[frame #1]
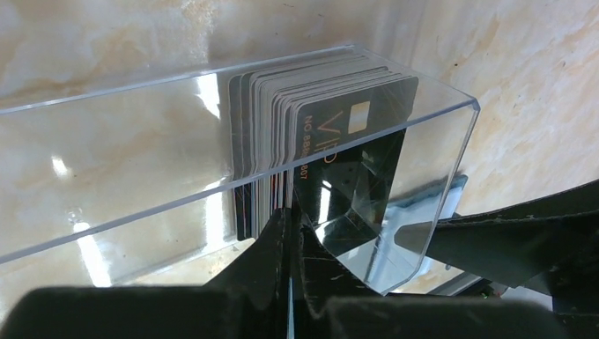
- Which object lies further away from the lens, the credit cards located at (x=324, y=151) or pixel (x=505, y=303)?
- The more distant is the credit cards located at (x=324, y=151).
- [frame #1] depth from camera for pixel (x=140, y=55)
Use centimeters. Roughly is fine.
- I'd say 12 centimetres.
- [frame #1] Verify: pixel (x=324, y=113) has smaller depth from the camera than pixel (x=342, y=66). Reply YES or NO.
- YES
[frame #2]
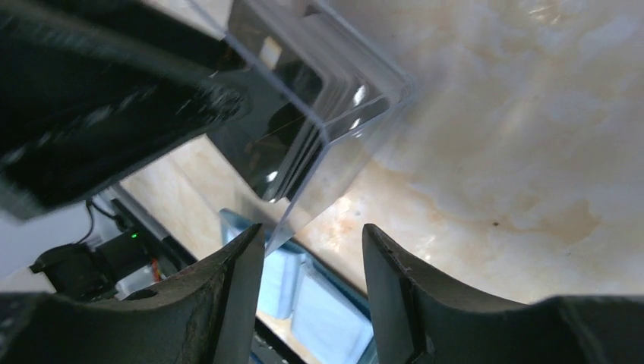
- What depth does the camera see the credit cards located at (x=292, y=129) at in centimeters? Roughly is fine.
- The camera is 14 centimetres from the credit cards located at (x=292, y=129).
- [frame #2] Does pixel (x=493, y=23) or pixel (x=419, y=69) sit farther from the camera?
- Farther: pixel (x=419, y=69)
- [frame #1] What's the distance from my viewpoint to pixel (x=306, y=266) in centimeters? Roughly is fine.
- Somewhere near 9 centimetres.
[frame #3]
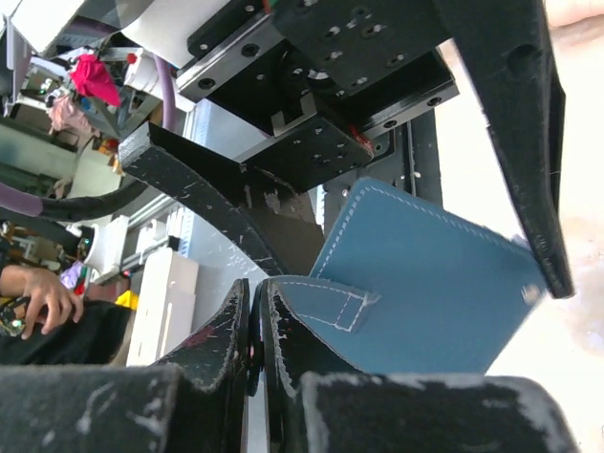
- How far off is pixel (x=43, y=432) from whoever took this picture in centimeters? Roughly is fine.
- The camera is 3 centimetres from pixel (x=43, y=432).
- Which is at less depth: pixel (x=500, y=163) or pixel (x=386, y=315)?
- It's pixel (x=500, y=163).
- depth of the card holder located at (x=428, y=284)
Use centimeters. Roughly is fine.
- About 17 centimetres.
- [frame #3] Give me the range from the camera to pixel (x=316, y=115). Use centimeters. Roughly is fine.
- Pixel (x=316, y=115) sits about 16 centimetres away.
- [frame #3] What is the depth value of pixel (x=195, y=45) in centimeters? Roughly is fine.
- 13 centimetres from the camera.
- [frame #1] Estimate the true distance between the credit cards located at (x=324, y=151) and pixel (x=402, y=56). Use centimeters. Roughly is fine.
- About 9 centimetres.
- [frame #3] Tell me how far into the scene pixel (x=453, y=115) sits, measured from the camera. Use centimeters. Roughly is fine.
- Maybe 43 centimetres.
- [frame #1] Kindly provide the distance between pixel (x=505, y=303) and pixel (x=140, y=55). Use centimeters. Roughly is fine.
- It's about 12 centimetres.
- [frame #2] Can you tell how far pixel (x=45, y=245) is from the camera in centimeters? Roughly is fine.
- Depth: 71 centimetres.
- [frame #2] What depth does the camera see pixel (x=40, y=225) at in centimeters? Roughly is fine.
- It's 68 centimetres away.
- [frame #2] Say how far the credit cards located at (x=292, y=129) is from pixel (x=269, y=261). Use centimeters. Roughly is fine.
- That's roughly 14 centimetres.
